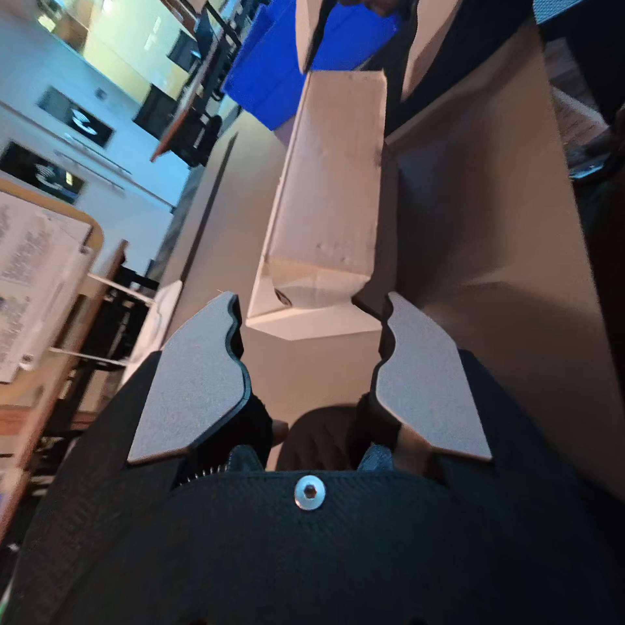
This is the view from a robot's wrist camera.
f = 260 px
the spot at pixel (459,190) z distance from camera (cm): 18.6
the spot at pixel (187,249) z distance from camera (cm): 62.6
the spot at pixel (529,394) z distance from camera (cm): 12.2
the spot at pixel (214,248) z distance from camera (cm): 49.7
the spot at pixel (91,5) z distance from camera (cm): 368.2
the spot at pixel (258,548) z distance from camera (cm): 4.3
